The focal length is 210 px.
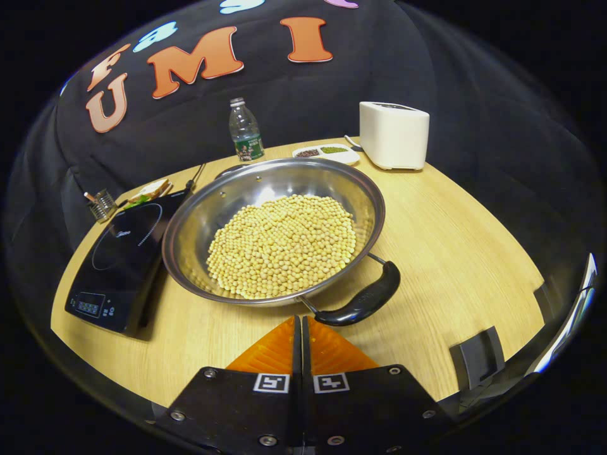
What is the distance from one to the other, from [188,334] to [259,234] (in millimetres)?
164

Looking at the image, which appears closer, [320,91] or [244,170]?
[244,170]

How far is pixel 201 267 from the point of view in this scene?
209mm

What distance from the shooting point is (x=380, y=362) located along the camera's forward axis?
126mm

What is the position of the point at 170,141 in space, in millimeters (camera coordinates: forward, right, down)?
(570, -495, -372)

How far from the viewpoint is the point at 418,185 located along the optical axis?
13.27 inches

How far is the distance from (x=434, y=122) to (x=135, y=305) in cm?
102.1

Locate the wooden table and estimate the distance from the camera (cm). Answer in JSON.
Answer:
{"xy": [461, 253], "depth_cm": 20.0}

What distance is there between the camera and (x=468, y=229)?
22.9cm

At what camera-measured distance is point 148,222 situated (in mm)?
283

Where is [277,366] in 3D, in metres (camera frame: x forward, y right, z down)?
(0.078, -0.012, 0.078)

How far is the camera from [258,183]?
30.1 cm

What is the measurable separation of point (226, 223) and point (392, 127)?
14.02 inches

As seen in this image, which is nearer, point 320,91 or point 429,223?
point 429,223

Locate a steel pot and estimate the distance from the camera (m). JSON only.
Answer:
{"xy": [190, 227], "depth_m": 0.234}

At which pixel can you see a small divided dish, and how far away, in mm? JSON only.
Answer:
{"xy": [326, 151], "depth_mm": 500}

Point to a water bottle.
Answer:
(244, 133)

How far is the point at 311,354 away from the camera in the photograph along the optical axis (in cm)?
9.0

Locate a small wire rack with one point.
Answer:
(102,203)

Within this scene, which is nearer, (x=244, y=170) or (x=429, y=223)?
(x=429, y=223)

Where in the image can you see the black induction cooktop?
(118, 258)

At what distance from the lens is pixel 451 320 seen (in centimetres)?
13.9
